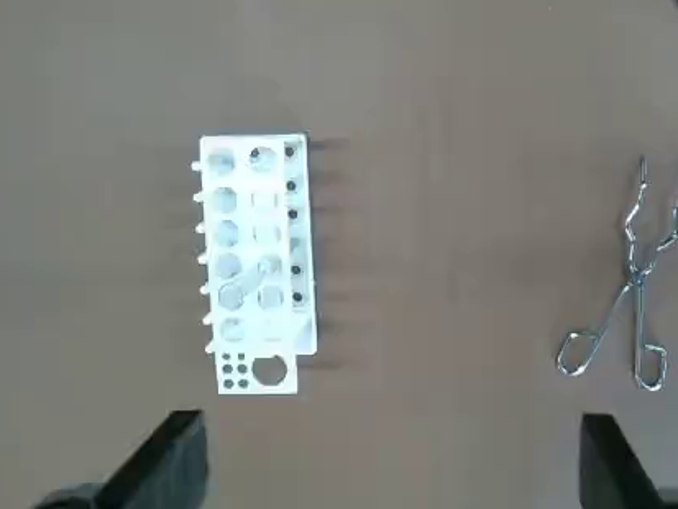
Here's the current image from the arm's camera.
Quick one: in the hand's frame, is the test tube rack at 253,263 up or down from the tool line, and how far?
It's 3.8 cm down in the gripper's frame.
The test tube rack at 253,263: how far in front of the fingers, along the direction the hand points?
It's 37.9 cm.
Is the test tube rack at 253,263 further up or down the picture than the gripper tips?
In the picture, the test tube rack at 253,263 appears further up.
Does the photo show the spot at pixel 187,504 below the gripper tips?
Yes.
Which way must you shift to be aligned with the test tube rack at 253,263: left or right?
Hmm, left.
